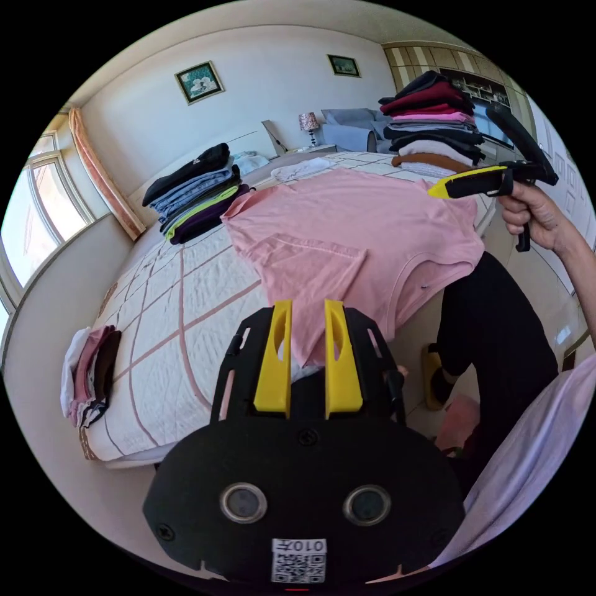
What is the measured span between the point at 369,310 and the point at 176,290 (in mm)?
450

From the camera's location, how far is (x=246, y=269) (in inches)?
13.10

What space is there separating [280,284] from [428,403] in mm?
720

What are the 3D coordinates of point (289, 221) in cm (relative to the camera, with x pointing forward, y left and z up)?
(40.2, 2.8, 20.1)

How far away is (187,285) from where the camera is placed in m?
0.372

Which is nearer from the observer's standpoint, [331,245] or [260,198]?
[331,245]

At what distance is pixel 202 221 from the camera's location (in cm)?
57.6

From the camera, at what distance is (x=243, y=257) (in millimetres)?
327

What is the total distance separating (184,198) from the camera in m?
0.503

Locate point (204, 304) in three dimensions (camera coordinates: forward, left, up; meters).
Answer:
(0.308, 0.187, -0.002)

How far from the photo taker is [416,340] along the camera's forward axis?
70.9 cm

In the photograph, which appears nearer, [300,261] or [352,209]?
[300,261]

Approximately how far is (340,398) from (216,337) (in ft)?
0.813

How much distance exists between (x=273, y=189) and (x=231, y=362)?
723 millimetres

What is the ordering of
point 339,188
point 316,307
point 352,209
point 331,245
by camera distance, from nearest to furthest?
point 316,307 < point 331,245 < point 352,209 < point 339,188

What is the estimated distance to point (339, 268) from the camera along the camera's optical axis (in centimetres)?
27.4

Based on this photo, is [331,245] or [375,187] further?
[375,187]

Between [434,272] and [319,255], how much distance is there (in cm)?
23.6

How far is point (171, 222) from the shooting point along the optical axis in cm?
53.9

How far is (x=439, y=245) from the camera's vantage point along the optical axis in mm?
287

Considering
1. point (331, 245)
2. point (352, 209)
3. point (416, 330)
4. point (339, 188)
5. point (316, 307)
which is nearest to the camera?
point (316, 307)

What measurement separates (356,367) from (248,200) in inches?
26.73

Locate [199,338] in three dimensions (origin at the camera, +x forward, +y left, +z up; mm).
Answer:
(264, 172, -60)
